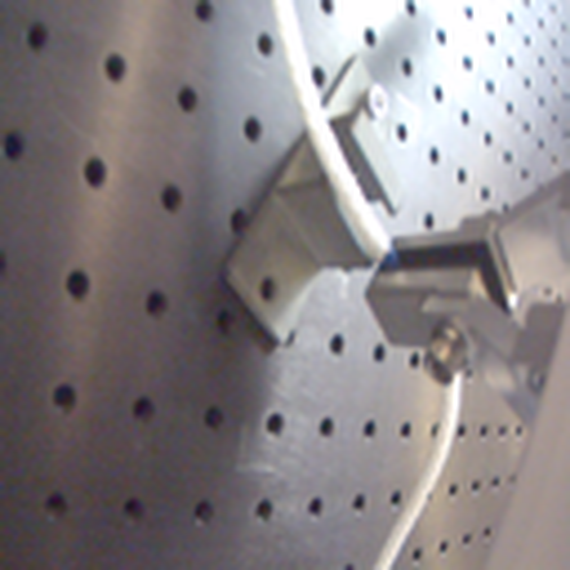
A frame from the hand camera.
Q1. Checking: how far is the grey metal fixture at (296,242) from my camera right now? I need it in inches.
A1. 6.5

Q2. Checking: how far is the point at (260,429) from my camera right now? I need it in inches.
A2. 6.4

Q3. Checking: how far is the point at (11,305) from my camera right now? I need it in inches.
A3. 4.4

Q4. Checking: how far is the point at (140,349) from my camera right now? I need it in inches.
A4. 5.3

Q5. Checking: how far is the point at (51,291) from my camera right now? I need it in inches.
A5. 4.7

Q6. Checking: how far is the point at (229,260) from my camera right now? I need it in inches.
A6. 6.0

